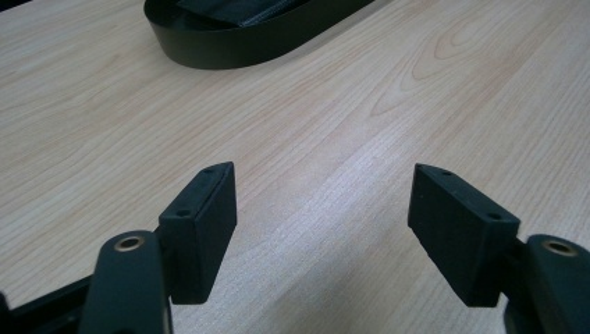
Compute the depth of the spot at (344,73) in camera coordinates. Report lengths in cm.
21.6 cm.
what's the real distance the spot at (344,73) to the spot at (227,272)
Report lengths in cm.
15.4 cm.
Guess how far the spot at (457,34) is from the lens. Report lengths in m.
0.230 m.
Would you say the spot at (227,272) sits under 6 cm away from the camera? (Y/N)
N.
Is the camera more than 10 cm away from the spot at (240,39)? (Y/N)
Y.
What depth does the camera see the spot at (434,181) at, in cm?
8.5 cm.
